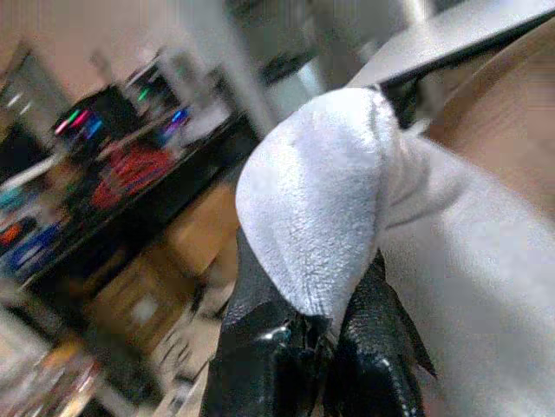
Guess how far pixel 341,144 is from the lens.

6.2 cm

Guess how far pixel 369,327 is from the lens.

5.7 cm

Guess how far pixel 481,90 is from the lens.

56.1 cm

Guess how far pixel 493,243 is from the lens.

10.3 cm

